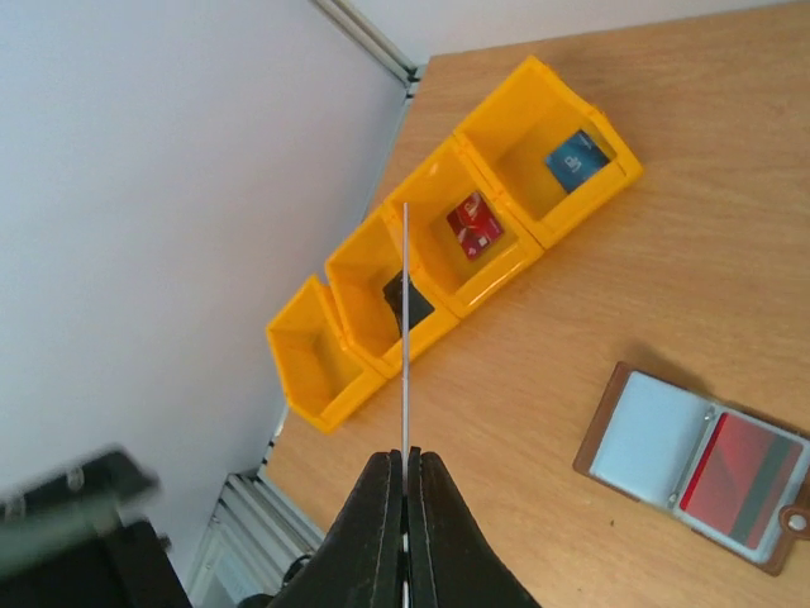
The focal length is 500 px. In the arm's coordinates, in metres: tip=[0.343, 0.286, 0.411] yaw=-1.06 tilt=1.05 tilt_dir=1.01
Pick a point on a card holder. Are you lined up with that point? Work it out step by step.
Card holder: at (722, 468)
Spot straight below the gripper: (743, 508)
Error right in the image: about -0.008 m
Error up in the image: about 0.029 m
Image right, in the arm's axes = (cos(yaw), sin(yaw)) = (cos(-1.06), sin(-1.06)) = (0.489, -0.872)
Image up, in the arm's axes = (-sin(yaw), cos(yaw)) = (0.872, 0.489)
Move = error right * image right + error up * image up = -0.008 * (0.489, -0.872) + 0.029 * (0.872, 0.489) = (0.021, 0.021) m
Goal = tip + move = (0.343, 0.286) + (0.021, 0.021) = (0.364, 0.307) m
Distance to move = sqrt(0.021^2 + 0.021^2) = 0.030 m
Lined up (within 0.02 m)? 0.030 >= 0.02, so no
